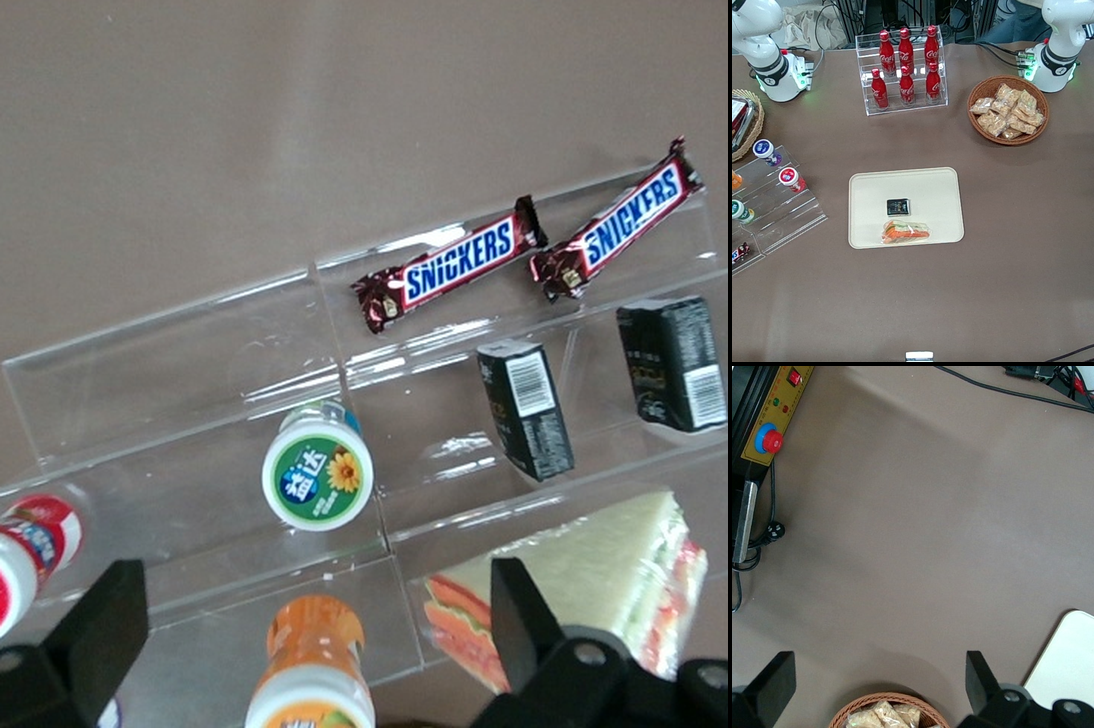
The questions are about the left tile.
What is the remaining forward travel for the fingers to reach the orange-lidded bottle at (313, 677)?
The orange-lidded bottle at (313, 677): 0.08 metres.
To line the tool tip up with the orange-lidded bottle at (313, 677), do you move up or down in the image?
Move the hand down.
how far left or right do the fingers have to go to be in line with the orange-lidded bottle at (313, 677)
That's 0.01 metres to the left.
